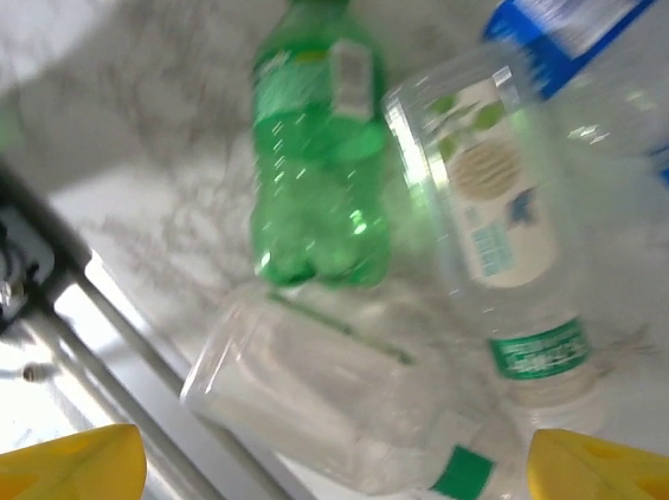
Suppose the image is rotated so its left edge becomes the top edge. Would the green-and-white label at pixel (500, 221) be below or above the green bottle at pixel (316, 162)?
1) above
2) below
Answer:
2) below
If the picture were mirrored horizontally, on which side of the green bottle at pixel (316, 162) would the green-and-white label at pixel (500, 221) show up, left or right?
1) right
2) left
Answer:
2) left
